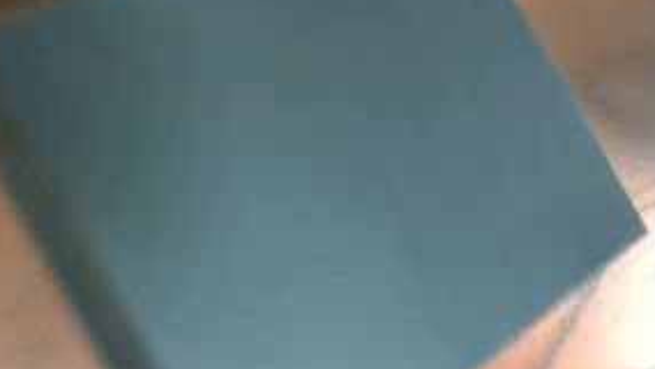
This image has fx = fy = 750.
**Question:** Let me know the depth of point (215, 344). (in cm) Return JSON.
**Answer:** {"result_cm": 23.4}

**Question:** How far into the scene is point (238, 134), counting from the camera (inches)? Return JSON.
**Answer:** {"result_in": 10.0}

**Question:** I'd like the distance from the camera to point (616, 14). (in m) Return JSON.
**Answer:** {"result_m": 0.493}

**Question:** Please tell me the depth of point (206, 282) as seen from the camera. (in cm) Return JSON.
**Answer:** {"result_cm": 23.7}

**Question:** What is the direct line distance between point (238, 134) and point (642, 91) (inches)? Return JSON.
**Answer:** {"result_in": 12.7}

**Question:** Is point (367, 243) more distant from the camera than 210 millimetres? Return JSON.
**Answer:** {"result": true}

